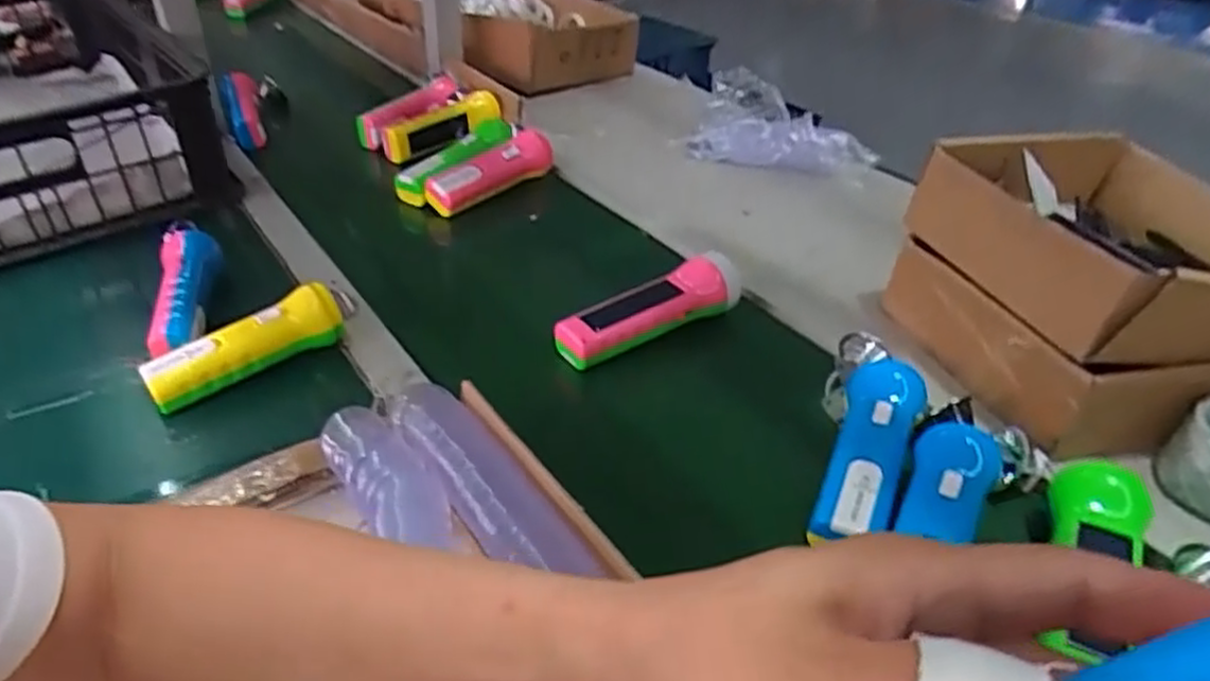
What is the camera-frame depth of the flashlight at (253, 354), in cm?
63.1
